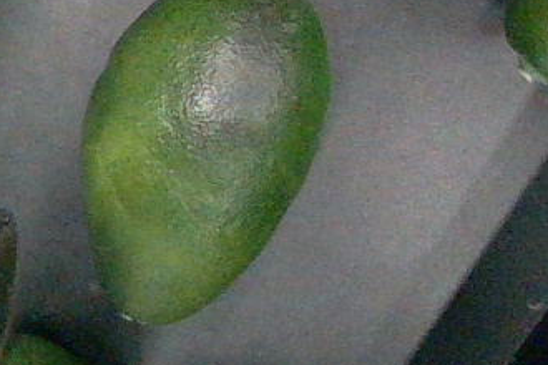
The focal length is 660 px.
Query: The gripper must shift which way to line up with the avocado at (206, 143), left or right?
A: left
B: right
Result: A: left
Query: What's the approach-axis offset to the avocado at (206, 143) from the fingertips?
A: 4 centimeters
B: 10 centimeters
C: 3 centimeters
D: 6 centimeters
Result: A: 4 centimeters
